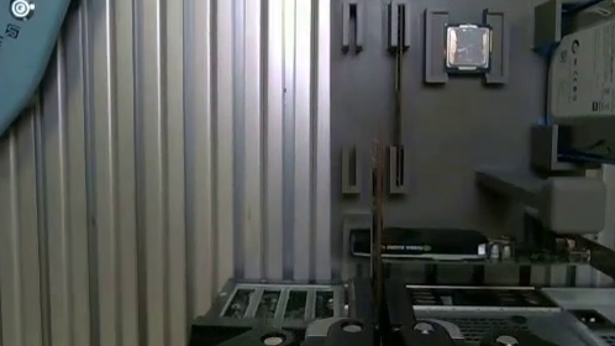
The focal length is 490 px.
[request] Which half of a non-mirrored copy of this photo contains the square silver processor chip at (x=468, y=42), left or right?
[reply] Right
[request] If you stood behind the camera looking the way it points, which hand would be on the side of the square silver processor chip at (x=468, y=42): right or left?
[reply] Right
